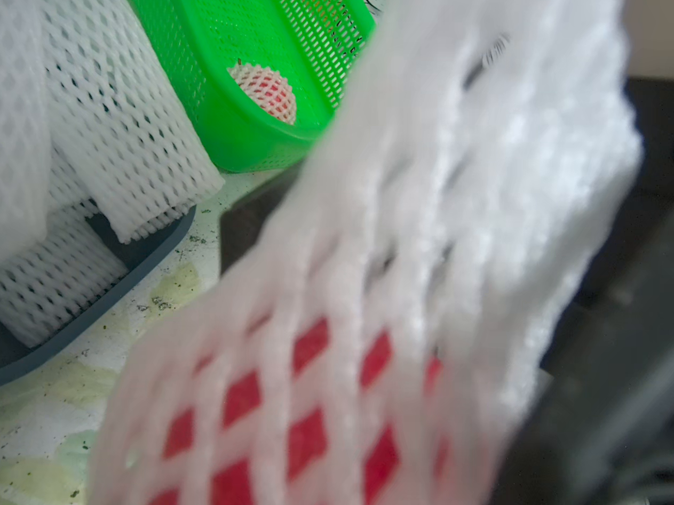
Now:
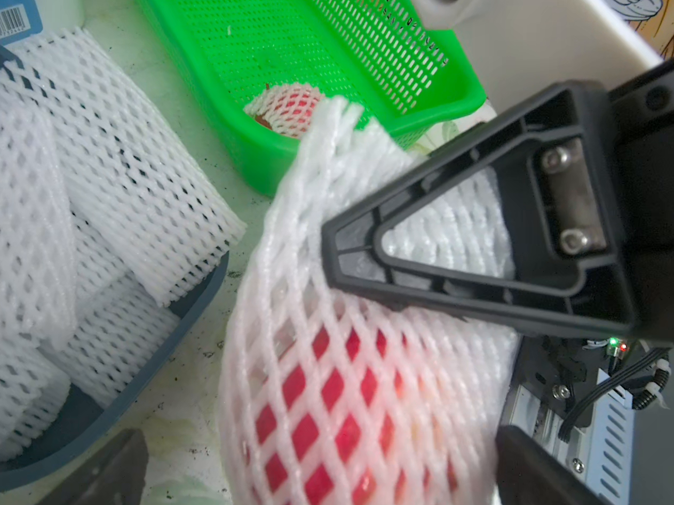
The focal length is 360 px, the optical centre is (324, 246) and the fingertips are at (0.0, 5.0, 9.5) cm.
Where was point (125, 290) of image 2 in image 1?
[69, 220]
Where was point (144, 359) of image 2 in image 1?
[83, 296]
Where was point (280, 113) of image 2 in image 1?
[253, 90]
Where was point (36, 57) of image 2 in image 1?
out of view
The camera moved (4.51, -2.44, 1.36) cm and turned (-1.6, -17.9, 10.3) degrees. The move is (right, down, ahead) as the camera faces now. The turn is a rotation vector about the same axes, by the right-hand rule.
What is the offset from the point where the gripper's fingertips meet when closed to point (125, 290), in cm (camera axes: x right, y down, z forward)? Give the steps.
Same point in image 1: (69, 220)
Lens distortion: small
Without the rotation = (69, 220) rotated by (1.6, 17.9, -10.3) degrees = (209, 245)
Parallax in x = 209 - 125 = 84 px
Pixels from centre = 209 - 324 = -115 px
Depth = (focal length * move right - pixels from centre * move ahead) / parallax = (360 * 4.51 - (-115) * 1.36) / 84 = (1623.6 - (-156.4)) / 84 = 1780 / 84 = 21.2 cm
Right of the camera ~ -11.7 cm
Down from the camera ~ 2.4 cm
Offset = (right, down, depth) - fingertips = (-11.7, 2.4, 21.2) - (0.0, 5.0, 9.5) = (-11.7, -2.6, 11.7) cm
Between the fingers? no
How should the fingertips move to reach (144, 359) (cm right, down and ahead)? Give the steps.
Same point in image 1: (83, 296)
Lens distortion: small
Without the rotation = (83, 296) rotated by (1.6, 17.9, -10.3) degrees = (231, 307)
Parallax in x = 231 - 144 = 87 px
Pixels from centre = 231 - 324 = -93 px
Depth = (focal length * move right - pixels from centre * move ahead) / parallax = (360 * 4.51 - (-93) * 1.36) / 87 = (1623.6 - (-126.48)) / 87 = 1750.08 / 87 = 20.1 cm
Right of the camera ~ -10.0 cm
Down from the camera ~ 5.9 cm
Offset = (right, down, depth) - fingertips = (-10.0, 5.9, 20.1) - (0.0, 5.0, 9.5) = (-10.0, 0.9, 10.6) cm
Between the fingers? no
